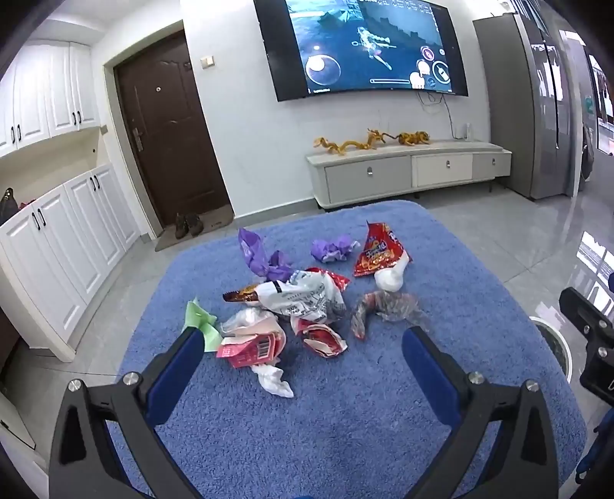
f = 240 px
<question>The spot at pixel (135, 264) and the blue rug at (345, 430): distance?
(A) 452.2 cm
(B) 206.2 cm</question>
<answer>B</answer>
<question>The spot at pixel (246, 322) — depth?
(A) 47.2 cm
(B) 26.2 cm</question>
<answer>B</answer>
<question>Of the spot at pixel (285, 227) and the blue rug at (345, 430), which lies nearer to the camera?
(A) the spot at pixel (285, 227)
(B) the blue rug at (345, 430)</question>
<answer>B</answer>
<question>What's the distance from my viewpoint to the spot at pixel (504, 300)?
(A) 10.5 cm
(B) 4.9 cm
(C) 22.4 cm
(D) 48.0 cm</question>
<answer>C</answer>
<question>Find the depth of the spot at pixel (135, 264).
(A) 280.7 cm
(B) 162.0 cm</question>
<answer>B</answer>
